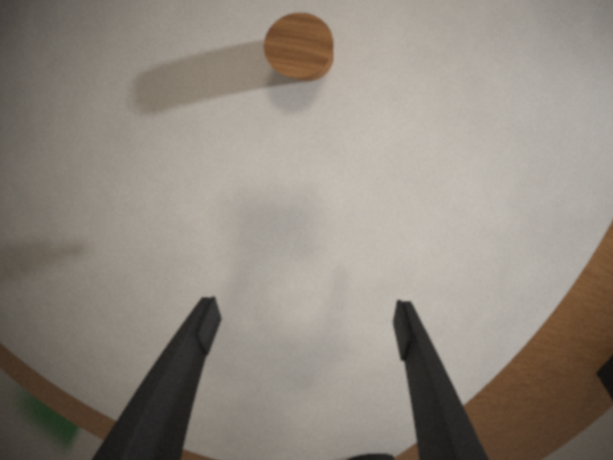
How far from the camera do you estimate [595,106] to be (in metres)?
0.14

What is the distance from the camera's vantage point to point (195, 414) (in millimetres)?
364

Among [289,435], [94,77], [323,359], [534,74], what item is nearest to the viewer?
[534,74]

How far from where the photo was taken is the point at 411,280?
0.22 m

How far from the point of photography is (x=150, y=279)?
0.801 feet

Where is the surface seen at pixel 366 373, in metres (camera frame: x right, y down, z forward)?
(0.060, 0.150, 0.278)

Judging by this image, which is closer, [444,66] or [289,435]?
[444,66]

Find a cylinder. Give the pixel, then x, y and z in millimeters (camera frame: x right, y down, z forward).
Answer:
[299, 47], at (-4, -78, 110)

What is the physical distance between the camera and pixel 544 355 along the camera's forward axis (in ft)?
3.85

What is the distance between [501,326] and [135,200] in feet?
1.17

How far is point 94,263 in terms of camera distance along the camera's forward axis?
0.803ft

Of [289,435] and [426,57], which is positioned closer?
[426,57]

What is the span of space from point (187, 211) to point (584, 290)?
1.66m

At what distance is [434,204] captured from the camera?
19.0 cm

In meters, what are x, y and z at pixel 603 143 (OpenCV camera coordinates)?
(0.246, -0.074, 0.147)

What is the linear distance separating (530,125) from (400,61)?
4.12 inches

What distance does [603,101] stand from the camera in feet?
0.43

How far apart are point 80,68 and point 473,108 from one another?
0.29m
